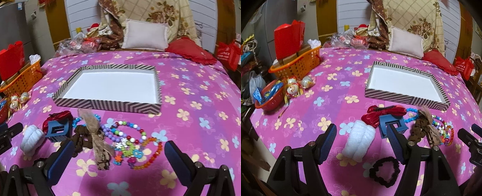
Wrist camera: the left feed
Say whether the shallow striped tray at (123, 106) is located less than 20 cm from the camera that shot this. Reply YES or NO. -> NO
